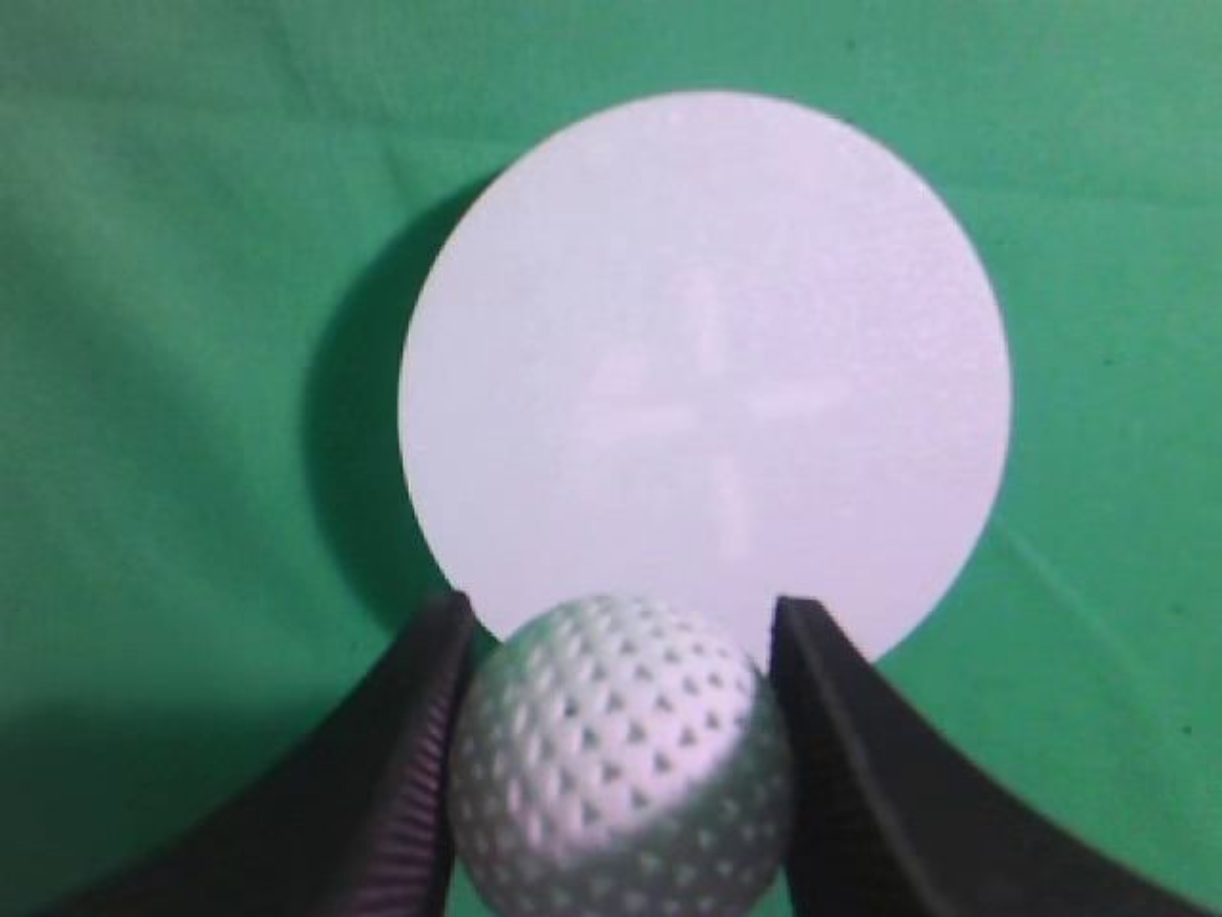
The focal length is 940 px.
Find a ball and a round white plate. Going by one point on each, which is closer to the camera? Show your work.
Ball: pixel (621, 763), depth ≈ 9.2 cm
Round white plate: pixel (707, 381), depth ≈ 18.4 cm
Compare the depths: 9.2 < 18.4
Answer: ball
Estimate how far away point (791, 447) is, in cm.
18.6
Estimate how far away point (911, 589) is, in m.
0.189
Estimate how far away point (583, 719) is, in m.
0.094
